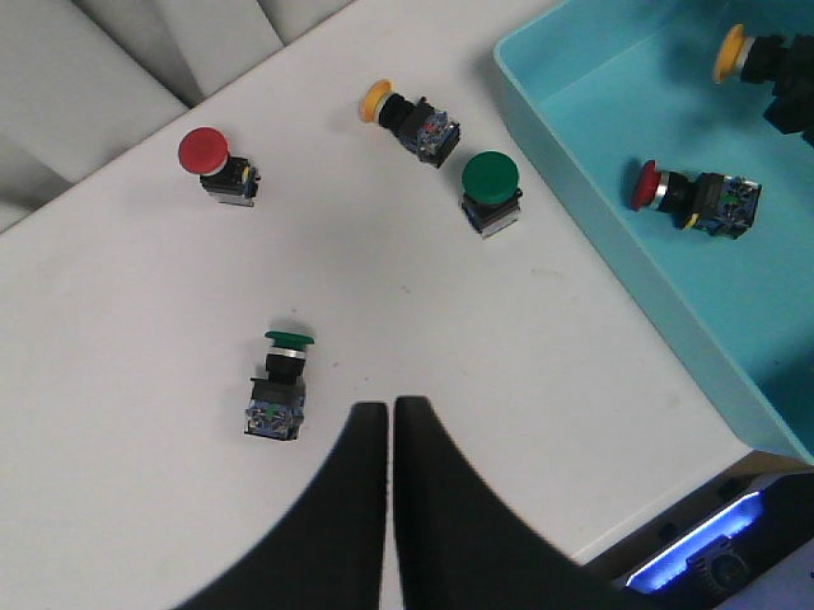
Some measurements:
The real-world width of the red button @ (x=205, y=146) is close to 38 millimeters.
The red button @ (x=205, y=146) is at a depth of 465 millimeters.
